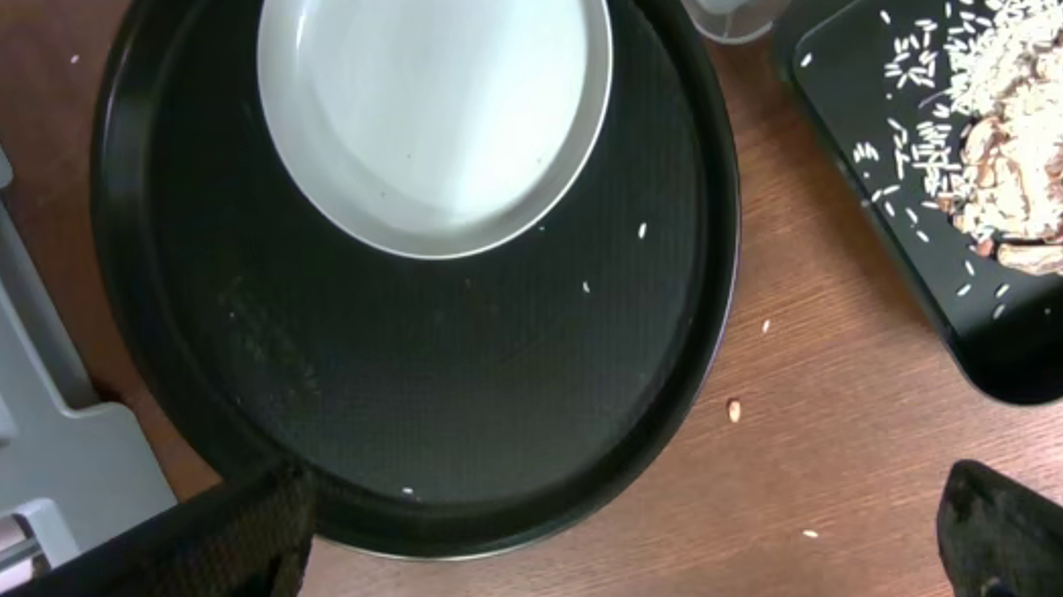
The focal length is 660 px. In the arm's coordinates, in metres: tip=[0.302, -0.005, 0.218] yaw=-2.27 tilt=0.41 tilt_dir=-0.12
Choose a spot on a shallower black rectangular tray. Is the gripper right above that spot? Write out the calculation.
Shallower black rectangular tray: pixel (1041, 334)
Going straight down, the gripper lands at: (731, 286)
Offset right in the image ≈ 0.132 m
Offset up in the image ≈ -0.017 m
Image right, in the arm's axes = (cos(yaw), sin(yaw)) = (cos(-2.27), sin(-2.27)) = (-0.644, -0.765)
Image up, in the arm's axes = (-sin(yaw), cos(yaw)) = (0.765, -0.644)
Move = offset right · image right + offset up · image up = 0.132 · (-0.644, -0.765) + (-0.017) · (0.765, -0.644) = (-0.098, -0.090) m
New position = tip + move = (0.302, -0.005) + (-0.098, -0.090) = (0.204, -0.095) m
Distance to move = √((-0.098)² + (-0.090)²) = 0.133 m
Lined up (within 0.02 m)? 0.133 ≥ 0.02, so no
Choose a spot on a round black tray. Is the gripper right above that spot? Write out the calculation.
Round black tray: pixel (472, 384)
Going straight down, the gripper lands at: (731, 286)
Offset right in the image ≈ -0.134 m
Offset up in the image ≈ -0.060 m
Image right, in the arm's axes = (cos(yaw), sin(yaw)) = (cos(-2.27), sin(-2.27)) = (-0.644, -0.765)
Image up, in the arm's axes = (-sin(yaw), cos(yaw)) = (0.765, -0.644)
Move = offset right · image right + offset up · image up = -0.134 · (-0.644, -0.765) + (-0.060) · (0.765, -0.644) = (0.040, 0.141) m
New position = tip + move = (0.302, -0.005) + (0.040, 0.141) = (0.342, 0.136) m
Distance to move = √(0.040² + 0.141²) = 0.147 m
Lined up (within 0.02 m)? 0.147 ≥ 0.02, so no
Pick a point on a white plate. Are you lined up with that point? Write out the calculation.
White plate: pixel (435, 27)
Going straight down, the gripper lands at: (731, 286)
Offset right in the image ≈ -0.148 m
Offset up in the image ≈ 0.123 m
Image right, in the arm's axes = (cos(yaw), sin(yaw)) = (cos(-2.27), sin(-2.27)) = (-0.644, -0.765)
Image up, in the arm's axes = (-sin(yaw), cos(yaw)) = (0.765, -0.644)
Move = offset right · image right + offset up · image up = -0.148 · (-0.644, -0.765) + 0.123 · (0.765, -0.644) = (0.189, 0.034) m
New position = tip + move = (0.302, -0.005) + (0.189, 0.034) = (0.491, 0.029) m
Distance to move = √(0.189² + 0.034²) = 0.192 m
Lined up (within 0.02 m)? 0.192 ≥ 0.02, so no
